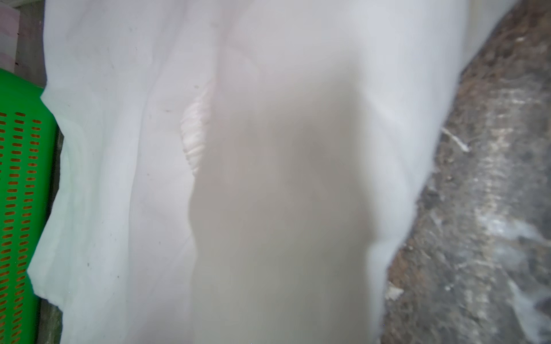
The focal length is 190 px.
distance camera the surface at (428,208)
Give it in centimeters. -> 8.1cm.
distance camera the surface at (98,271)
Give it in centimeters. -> 15.6cm.
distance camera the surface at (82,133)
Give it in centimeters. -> 17.1cm.
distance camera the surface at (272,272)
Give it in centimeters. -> 9.4cm.
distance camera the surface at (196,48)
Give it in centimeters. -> 11.4cm.
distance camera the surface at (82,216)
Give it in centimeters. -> 16.9cm.
